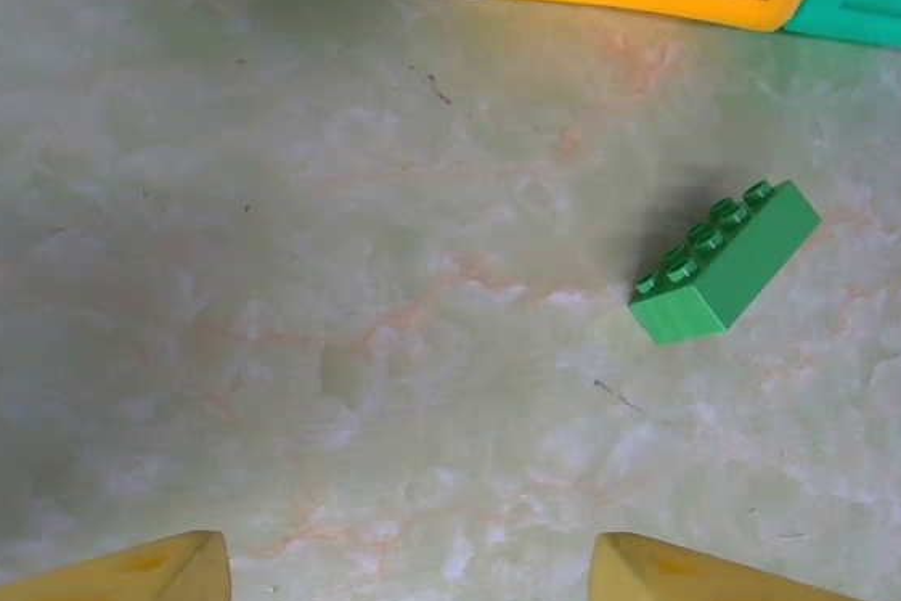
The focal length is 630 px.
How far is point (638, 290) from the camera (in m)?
0.221
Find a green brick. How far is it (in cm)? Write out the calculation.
Pixel: (707, 280)
Opposite edges: (652, 335), (798, 190)
Size in pixels = √((798 − 652)² + (335 − 190)²) = 206 px
True size ≈ 7.1 cm
Distance = focal length × true size / size in pixels = 630 × 7.1 / 206 = 21.7 cm
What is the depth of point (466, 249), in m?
0.208
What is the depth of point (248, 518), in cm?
17.3
